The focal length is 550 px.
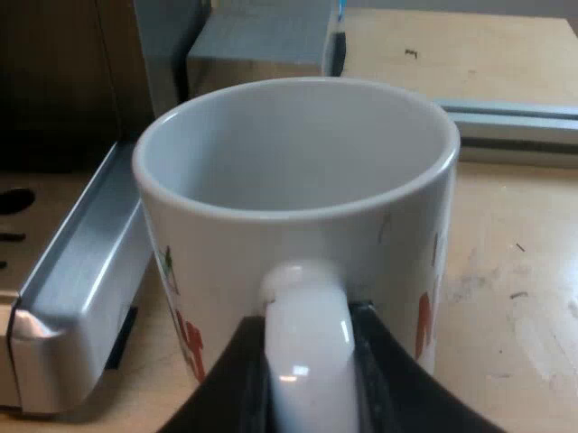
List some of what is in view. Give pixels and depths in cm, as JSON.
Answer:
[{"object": "white mug", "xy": [298, 171], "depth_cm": 17.6}]

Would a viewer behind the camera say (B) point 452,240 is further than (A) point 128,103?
Yes

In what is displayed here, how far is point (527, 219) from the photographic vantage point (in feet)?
1.09

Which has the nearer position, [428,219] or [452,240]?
[428,219]

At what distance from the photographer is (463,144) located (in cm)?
37.1

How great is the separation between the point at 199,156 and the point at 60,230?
0.342 ft

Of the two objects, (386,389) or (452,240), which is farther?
(452,240)

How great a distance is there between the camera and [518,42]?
520 millimetres

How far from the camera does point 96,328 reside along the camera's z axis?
0.22 metres

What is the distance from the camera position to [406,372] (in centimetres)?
8.3

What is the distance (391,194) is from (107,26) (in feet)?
0.66

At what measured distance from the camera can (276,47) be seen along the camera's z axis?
0.32 m

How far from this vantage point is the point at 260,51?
31.5 centimetres

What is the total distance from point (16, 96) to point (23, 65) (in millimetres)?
19

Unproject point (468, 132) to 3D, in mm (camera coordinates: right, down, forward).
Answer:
(112, -62, 362)

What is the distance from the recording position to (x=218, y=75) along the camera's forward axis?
12.32 inches

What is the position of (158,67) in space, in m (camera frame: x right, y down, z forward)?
(-0.072, -0.083, 0.288)
